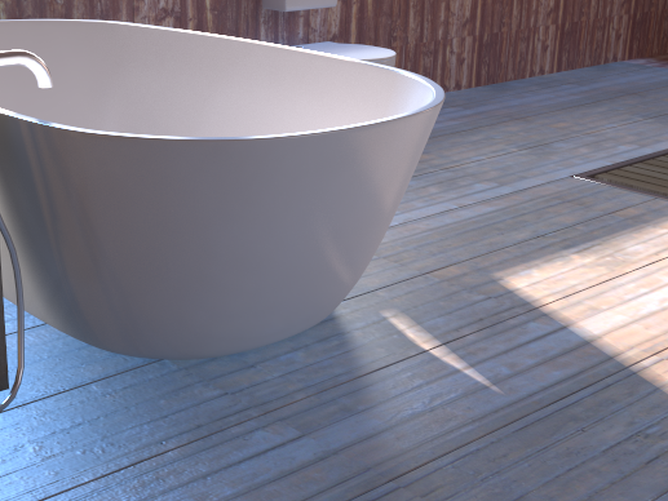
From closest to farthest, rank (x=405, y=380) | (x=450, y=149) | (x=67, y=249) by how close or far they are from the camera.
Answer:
(x=67, y=249), (x=405, y=380), (x=450, y=149)

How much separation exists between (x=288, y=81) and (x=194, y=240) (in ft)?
3.66

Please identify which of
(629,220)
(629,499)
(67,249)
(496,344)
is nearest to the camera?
(629,499)

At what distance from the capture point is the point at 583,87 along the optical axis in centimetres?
654

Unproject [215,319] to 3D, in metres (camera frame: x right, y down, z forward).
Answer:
(-0.29, 0.17, 2.73)

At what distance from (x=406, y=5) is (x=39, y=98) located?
8.10 ft

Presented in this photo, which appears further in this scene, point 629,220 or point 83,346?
point 629,220

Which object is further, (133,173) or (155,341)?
(155,341)

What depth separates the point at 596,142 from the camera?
5.29m

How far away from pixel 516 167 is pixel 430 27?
1.50 meters

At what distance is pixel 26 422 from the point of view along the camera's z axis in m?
2.55

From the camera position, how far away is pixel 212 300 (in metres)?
2.68

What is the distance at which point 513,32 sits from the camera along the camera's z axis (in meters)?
6.56

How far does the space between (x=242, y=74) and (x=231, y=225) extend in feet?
4.06

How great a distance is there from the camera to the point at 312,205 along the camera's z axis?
2.62 m

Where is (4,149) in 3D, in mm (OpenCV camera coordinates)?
(-775, -239, 2650)

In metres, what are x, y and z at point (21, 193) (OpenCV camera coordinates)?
(-0.75, -0.14, 2.69)

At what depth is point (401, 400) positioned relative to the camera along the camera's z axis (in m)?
2.74

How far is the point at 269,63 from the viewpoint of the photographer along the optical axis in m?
3.59

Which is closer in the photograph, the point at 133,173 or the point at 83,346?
the point at 133,173

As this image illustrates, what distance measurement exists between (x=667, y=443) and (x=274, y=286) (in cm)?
95

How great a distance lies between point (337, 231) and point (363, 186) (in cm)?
13

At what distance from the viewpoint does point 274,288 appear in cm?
274
